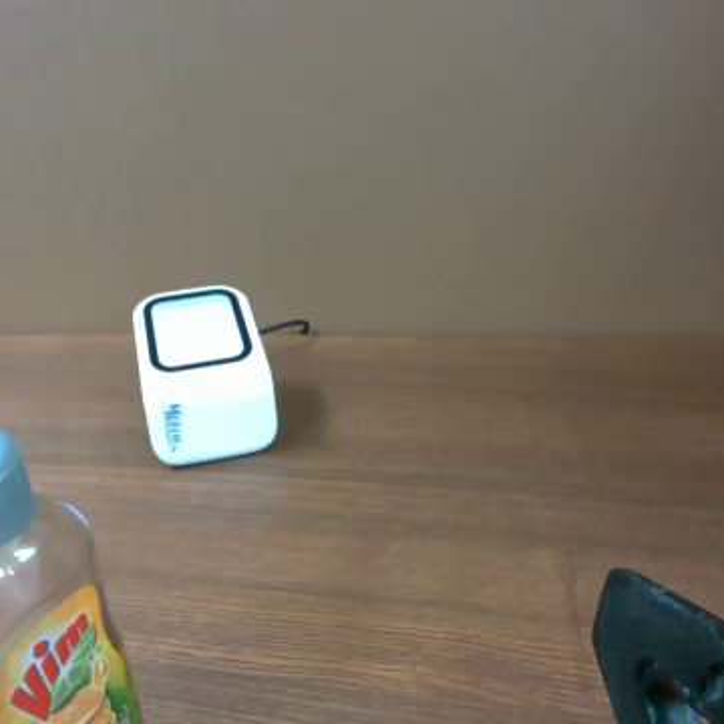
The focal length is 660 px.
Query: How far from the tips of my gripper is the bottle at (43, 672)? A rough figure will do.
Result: Approx. 0.13 metres.
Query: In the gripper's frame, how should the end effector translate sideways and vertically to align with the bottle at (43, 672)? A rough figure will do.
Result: Left by 0.07 metres, down by 0.09 metres.
